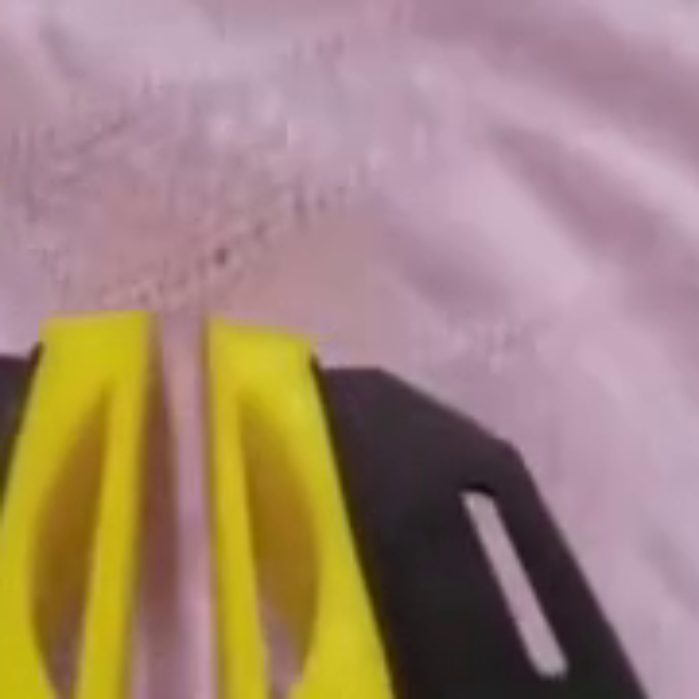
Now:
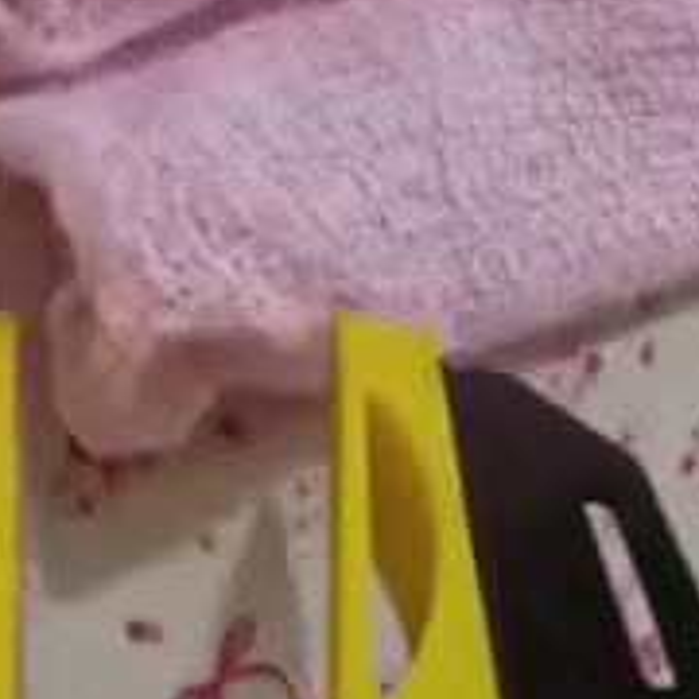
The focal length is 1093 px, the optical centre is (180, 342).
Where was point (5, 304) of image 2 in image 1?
out of view
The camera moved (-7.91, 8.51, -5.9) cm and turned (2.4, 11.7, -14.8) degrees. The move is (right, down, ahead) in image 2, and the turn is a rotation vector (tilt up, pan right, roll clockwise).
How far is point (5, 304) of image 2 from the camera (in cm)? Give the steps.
Same point in image 1: out of view, so can't triangulate
Depth by eye ≈ 23.6 cm
